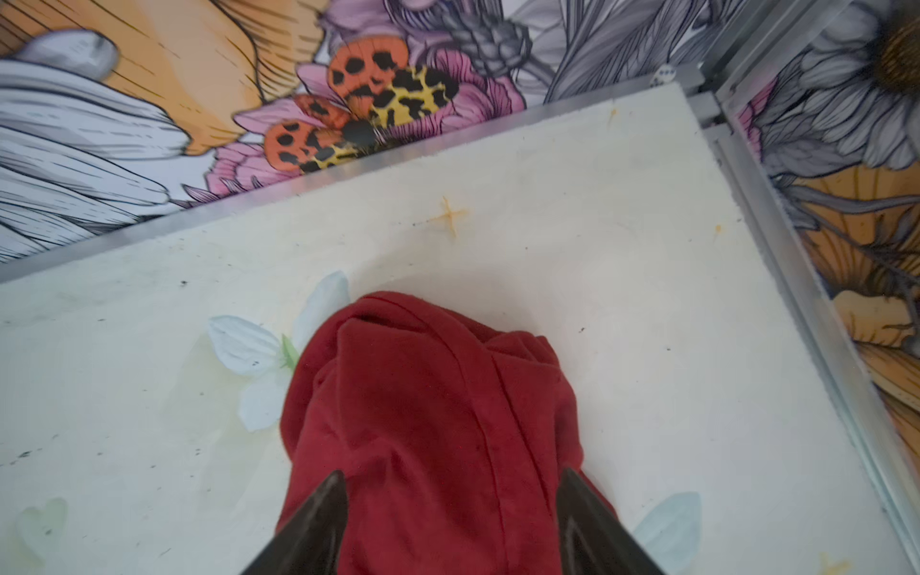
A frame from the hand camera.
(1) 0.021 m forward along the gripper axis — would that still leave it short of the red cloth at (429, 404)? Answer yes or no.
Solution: yes
